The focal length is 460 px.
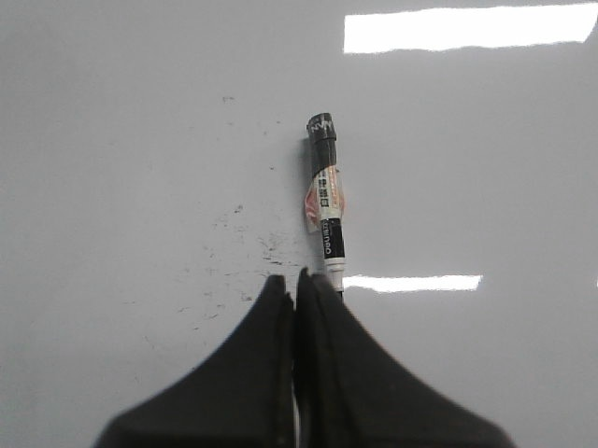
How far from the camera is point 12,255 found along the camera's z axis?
13.44 inches

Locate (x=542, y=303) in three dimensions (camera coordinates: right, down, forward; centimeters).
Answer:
(17.5, 7.1, 33.6)

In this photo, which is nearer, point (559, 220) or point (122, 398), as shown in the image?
point (122, 398)

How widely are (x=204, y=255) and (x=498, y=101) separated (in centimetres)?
26.0

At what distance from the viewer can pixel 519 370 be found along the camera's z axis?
326 mm

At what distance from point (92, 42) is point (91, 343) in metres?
0.236

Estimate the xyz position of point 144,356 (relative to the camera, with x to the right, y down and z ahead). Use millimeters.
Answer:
(-109, 106, 326)

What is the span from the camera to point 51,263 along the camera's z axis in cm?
34.0

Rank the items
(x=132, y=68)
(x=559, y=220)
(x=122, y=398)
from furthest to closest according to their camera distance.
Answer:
(x=132, y=68) → (x=559, y=220) → (x=122, y=398)

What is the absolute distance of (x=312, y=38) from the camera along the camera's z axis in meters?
0.380

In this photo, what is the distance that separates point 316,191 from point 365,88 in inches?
4.01

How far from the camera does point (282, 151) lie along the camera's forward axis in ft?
1.183

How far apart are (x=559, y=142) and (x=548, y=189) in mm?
39

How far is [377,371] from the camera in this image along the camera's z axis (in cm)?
7.3

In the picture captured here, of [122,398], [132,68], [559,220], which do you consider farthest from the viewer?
[132,68]

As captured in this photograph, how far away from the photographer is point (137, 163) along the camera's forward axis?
356 millimetres

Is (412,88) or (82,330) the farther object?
(412,88)

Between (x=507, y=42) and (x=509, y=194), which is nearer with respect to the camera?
(x=509, y=194)

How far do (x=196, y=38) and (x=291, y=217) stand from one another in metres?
0.168

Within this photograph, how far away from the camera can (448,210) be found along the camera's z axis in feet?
1.150

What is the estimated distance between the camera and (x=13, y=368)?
0.325 meters

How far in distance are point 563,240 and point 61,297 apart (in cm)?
37.0

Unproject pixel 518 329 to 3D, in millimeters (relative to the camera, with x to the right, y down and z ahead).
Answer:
(156, 89, 332)
